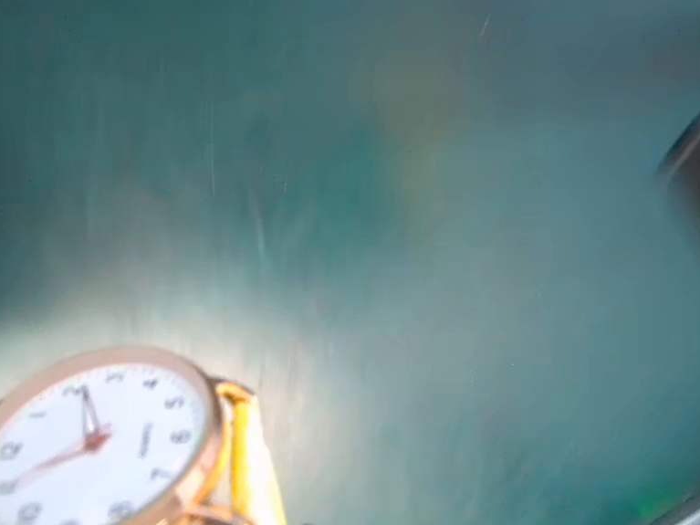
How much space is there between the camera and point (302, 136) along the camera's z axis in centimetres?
21.0

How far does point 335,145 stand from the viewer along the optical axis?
0.218 m

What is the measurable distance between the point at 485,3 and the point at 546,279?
4.65 inches

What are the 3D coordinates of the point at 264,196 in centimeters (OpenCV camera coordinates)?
(-3.0, -2.1, 20.6)

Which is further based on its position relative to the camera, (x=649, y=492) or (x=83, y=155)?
(x=649, y=492)

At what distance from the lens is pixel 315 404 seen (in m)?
0.231

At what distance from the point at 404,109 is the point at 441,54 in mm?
27

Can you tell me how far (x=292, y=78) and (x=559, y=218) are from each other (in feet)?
0.485

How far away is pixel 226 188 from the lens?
0.197 meters

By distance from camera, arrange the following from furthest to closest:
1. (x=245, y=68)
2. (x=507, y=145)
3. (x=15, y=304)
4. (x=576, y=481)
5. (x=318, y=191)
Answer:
(x=576, y=481) > (x=507, y=145) > (x=318, y=191) > (x=245, y=68) > (x=15, y=304)

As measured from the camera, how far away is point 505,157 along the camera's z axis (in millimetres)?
266

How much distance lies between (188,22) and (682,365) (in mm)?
313

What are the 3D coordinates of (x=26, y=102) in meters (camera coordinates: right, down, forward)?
(-0.092, -0.042, 0.159)

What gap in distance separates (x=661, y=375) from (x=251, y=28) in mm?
279

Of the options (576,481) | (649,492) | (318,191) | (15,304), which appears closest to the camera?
(15,304)

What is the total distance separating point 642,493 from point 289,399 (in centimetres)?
22.6

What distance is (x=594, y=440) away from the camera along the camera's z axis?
326 mm

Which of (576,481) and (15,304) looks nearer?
(15,304)

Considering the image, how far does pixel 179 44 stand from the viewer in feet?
0.592

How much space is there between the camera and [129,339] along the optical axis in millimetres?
188

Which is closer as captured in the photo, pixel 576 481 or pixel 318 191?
pixel 318 191

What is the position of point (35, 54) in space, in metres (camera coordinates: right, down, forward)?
(-0.089, -0.055, 0.158)

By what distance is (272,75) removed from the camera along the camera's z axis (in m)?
0.200
